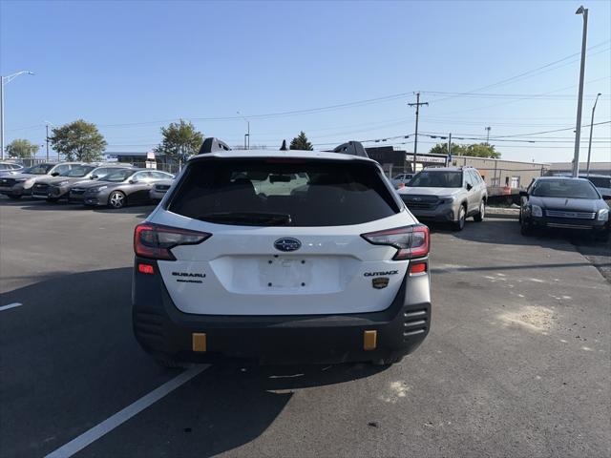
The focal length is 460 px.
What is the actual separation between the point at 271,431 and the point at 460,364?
74.8 inches

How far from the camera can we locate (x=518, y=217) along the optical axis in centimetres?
1584

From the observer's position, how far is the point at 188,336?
2.80 m

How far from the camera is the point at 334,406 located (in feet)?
11.0

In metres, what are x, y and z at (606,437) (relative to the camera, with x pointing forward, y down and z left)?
(3.01, 1.35, -1.96)

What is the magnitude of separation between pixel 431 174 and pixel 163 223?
12.2 meters

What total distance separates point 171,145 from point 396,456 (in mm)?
66262

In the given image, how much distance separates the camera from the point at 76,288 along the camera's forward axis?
641cm

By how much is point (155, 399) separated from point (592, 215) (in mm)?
10841

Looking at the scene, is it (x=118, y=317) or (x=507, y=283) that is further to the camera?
(x=507, y=283)

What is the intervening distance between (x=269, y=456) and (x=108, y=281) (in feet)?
15.9

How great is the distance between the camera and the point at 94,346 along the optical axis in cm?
438

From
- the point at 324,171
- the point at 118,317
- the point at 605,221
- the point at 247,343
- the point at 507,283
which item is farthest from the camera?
the point at 605,221

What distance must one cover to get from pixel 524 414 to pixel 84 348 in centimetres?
379

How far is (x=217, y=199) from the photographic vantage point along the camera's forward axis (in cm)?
307

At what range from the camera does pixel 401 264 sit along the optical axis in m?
2.98

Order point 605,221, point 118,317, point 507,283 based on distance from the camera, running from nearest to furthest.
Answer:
point 118,317 → point 507,283 → point 605,221

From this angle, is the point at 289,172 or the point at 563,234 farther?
the point at 563,234

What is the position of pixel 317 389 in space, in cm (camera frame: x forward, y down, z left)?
(361, 125, -9)

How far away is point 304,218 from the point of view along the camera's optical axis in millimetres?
2957

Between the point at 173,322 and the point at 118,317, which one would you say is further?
the point at 118,317

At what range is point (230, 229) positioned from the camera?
2.84 meters

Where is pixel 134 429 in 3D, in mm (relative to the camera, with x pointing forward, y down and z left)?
(3039, 1318, 1124)
